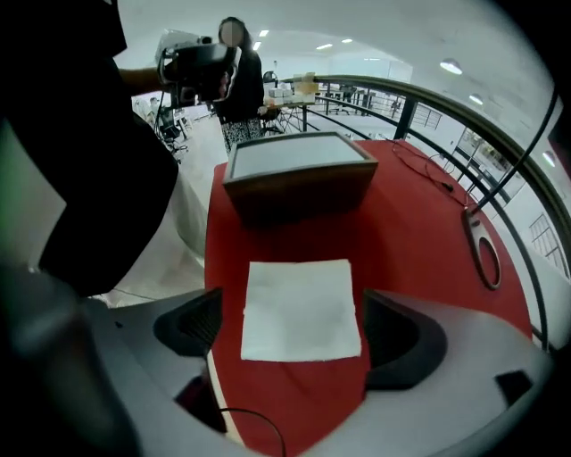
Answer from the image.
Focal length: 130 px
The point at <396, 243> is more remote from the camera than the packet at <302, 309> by 0.038 metres.
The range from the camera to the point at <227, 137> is 1.026 metres.
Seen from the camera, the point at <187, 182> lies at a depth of 0.319 metres.
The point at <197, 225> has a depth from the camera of 0.371 metres.
